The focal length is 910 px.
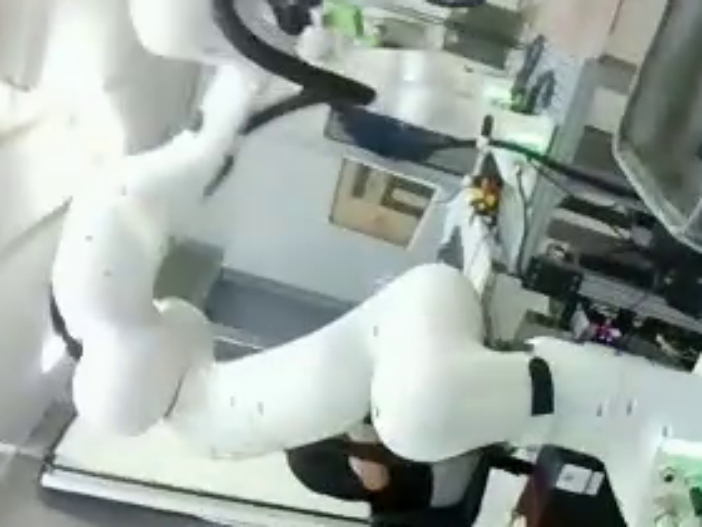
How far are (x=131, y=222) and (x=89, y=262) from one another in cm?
6.0

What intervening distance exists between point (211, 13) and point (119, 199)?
0.223 m

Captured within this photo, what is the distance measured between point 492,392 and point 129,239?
1.309ft

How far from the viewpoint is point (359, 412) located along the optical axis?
3.124ft

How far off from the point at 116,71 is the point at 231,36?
319.0 cm

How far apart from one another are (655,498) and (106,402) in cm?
59.3

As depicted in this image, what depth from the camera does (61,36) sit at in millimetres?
3236

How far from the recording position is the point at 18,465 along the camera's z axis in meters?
4.145

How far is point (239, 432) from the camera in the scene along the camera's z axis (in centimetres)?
93.1

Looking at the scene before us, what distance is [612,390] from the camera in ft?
2.952

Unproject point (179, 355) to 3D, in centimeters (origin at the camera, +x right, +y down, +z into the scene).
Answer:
(-18.1, 9.4, 94.3)

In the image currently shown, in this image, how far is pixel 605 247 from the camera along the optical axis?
2.293 meters

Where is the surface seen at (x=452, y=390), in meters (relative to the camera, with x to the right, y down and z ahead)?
(0.097, 0.120, 0.859)

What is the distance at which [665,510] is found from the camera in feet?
2.968

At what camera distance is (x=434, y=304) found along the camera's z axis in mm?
914

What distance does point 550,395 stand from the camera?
2.920 ft

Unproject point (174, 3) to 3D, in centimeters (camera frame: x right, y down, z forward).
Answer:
(-16.6, -24.5, 82.2)
